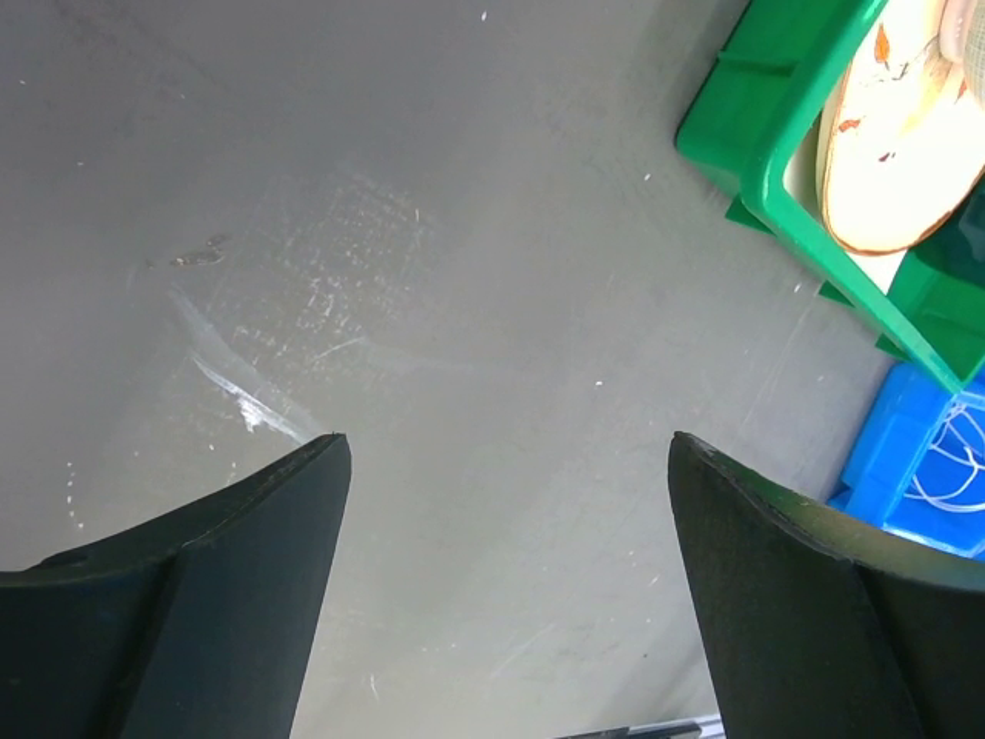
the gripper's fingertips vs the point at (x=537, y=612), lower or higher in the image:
higher
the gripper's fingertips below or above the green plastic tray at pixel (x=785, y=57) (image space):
below
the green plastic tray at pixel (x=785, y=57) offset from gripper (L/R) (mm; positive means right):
+104
